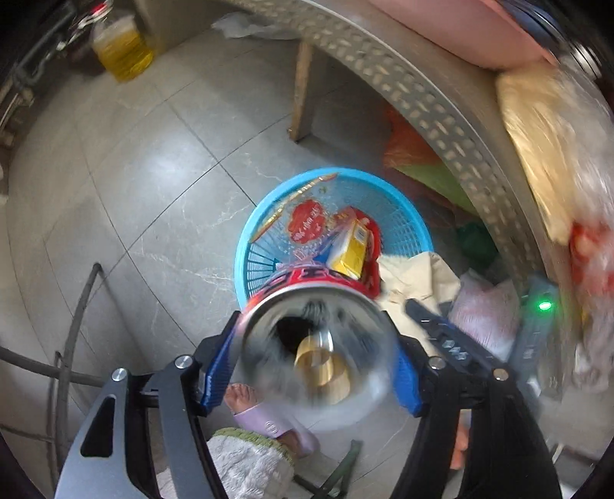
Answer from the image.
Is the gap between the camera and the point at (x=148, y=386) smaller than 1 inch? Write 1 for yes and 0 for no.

0

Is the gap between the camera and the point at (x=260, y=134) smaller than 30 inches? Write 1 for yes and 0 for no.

1

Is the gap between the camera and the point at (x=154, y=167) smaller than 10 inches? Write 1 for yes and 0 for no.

0

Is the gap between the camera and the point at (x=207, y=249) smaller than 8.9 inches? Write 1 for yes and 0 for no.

0

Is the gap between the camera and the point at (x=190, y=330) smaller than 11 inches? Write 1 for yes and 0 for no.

0

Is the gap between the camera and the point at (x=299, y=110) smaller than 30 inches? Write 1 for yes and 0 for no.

1

